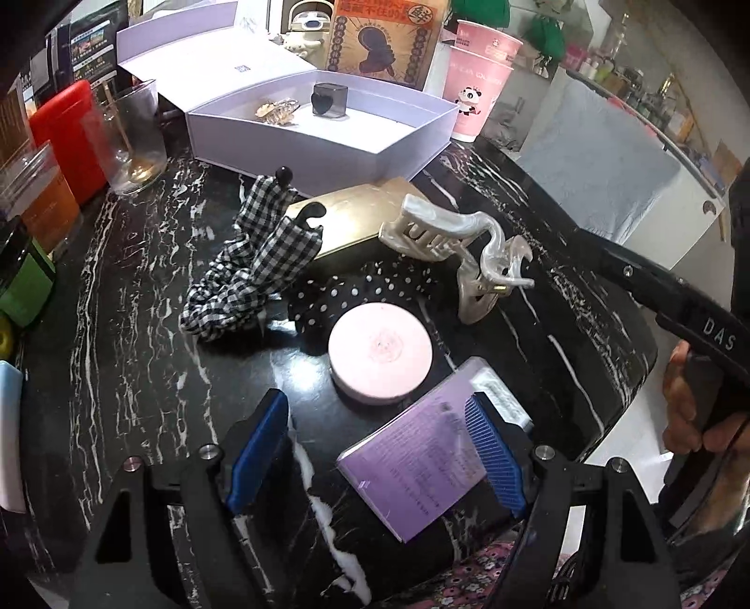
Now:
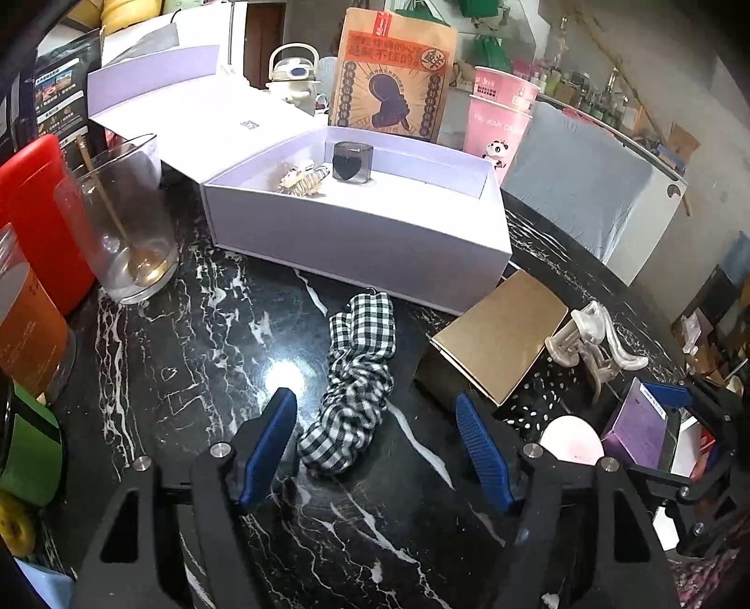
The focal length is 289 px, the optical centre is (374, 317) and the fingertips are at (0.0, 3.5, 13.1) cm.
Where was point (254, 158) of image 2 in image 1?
[237, 93]
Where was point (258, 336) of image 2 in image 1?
[192, 214]
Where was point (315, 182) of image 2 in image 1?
[285, 114]
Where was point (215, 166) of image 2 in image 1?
[201, 100]
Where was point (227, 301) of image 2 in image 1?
[185, 193]
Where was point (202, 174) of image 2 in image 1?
[188, 106]
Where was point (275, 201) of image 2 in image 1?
[245, 126]
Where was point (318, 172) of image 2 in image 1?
[288, 105]
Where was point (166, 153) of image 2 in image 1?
[168, 91]
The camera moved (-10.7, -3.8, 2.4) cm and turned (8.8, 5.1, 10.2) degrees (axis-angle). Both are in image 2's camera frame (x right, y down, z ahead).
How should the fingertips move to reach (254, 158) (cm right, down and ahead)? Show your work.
In image 1: (237, 93)
Lens distortion: too large to triangulate
Depth by eye ≈ 21.5 cm
Right of the camera ≈ -10.7 cm
Down from the camera ≈ -14.3 cm
From the fingertips = (right, down, depth) - fingertips = (-10.7, -14.3, 21.5) - (0.0, 3.5, 13.1) = (-10.7, -17.8, 8.4) cm
Between the fingers? no
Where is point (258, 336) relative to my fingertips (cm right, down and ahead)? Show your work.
In image 1: (192, 214)
Lens distortion: too large to triangulate
Depth by eye ≈ 16.2 cm
Right of the camera ≈ -6.9 cm
Down from the camera ≈ 1.1 cm
From the fingertips = (right, down, depth) - fingertips = (-6.9, 1.1, 16.2) - (0.0, 3.5, 13.1) = (-6.9, -2.4, 3.1) cm
Between the fingers? no
